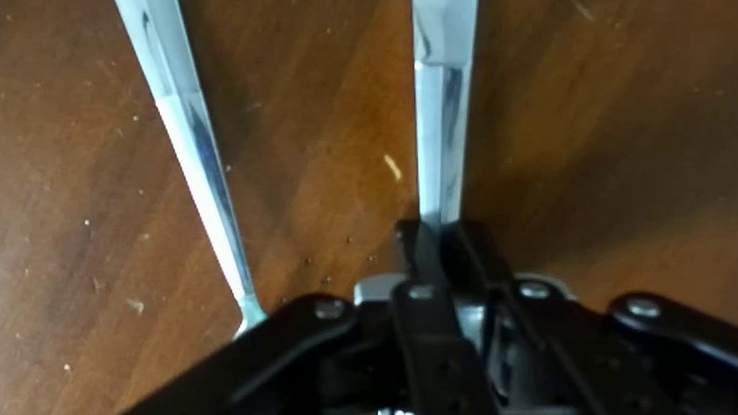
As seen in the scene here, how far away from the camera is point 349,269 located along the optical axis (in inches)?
6.94

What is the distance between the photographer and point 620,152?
0.573 ft

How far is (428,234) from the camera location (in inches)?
6.27

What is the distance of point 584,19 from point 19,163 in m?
0.150

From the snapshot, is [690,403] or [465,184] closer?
[690,403]

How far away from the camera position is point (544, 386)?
10.9cm

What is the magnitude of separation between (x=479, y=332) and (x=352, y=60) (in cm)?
7.4

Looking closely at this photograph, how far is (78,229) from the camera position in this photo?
17.0 cm

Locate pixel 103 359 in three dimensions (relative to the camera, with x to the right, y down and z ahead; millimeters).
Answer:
(-73, 42, 177)

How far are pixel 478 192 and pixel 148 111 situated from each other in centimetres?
8.8

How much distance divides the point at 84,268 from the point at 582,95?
13.9cm

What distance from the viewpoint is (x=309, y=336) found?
112mm

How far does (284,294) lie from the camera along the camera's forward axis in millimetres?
177

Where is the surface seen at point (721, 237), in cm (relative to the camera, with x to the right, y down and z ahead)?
(9.2, 0.8, 18.0)

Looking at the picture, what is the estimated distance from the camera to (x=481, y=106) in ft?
0.560

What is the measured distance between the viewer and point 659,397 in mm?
94

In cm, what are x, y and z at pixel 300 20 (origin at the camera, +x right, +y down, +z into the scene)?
(-1.8, -4.7, 16.4)

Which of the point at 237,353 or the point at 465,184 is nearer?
the point at 237,353

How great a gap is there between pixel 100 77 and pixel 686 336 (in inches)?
5.63

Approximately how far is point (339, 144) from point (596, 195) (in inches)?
2.70
